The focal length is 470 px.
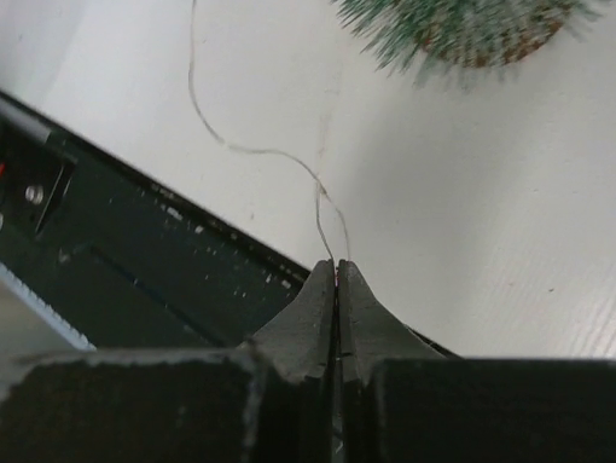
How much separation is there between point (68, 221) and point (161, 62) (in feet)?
0.472

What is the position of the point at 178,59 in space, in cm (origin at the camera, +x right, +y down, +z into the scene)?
(-9.5, -12.6, 34.9)

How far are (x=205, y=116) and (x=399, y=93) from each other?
0.456ft

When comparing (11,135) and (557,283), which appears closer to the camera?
(557,283)

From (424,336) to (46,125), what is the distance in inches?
13.82

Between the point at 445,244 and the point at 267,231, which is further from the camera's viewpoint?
the point at 267,231

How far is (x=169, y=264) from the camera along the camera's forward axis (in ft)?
1.101

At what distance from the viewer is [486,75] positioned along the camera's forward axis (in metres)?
0.255

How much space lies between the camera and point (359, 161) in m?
0.284

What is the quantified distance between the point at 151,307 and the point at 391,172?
0.192m

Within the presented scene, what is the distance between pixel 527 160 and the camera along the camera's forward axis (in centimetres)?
24.4

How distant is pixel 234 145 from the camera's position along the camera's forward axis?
1.062 feet

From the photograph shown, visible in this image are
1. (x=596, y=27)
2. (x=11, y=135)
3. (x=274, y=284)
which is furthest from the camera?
(x=11, y=135)

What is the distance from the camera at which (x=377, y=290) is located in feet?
0.902

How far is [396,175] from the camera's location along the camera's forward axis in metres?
0.274

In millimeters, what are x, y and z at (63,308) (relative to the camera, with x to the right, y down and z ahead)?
(-187, 59, 376)

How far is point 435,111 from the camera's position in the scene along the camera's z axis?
26.6 centimetres

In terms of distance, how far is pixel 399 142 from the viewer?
10.81 inches

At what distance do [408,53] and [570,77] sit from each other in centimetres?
9.1

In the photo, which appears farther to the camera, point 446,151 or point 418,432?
point 446,151

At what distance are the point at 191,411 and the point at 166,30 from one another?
14.78 inches

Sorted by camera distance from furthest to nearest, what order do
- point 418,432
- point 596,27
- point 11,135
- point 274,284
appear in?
point 11,135 → point 274,284 → point 596,27 → point 418,432

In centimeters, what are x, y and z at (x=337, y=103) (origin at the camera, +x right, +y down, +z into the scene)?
(1.9, -8.0, 29.3)
